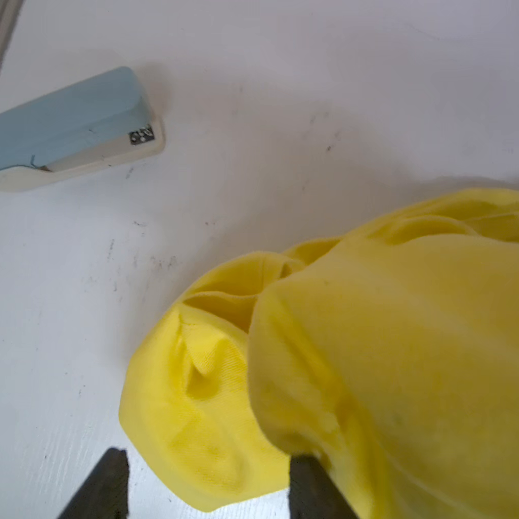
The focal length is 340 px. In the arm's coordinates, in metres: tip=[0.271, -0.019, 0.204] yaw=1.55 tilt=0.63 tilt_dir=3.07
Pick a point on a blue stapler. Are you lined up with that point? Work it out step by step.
Blue stapler: at (65, 126)
Where the gripper would land if lowered straight down: (200, 376)
Error right in the image ~ -0.101 m
Error up in the image ~ 0.173 m
Image right, in the arm's axes = (cos(yaw), sin(yaw)) = (cos(1.55), sin(1.55)) = (0.021, 1.000)
Image up, in the arm's axes = (-sin(yaw), cos(yaw)) = (-1.000, 0.021)
Move = error right * image right + error up * image up = -0.101 * (0.021, 1.000) + 0.173 * (-1.000, 0.021) = (-0.175, -0.097) m
Target = tip + move = (0.271, -0.019) + (-0.175, -0.097) = (0.096, -0.116) m
Distance to move = sqrt((-0.175)**2 + (-0.097)**2) = 0.200 m
Lined up (within 0.02 m)? 0.200 >= 0.02, so no
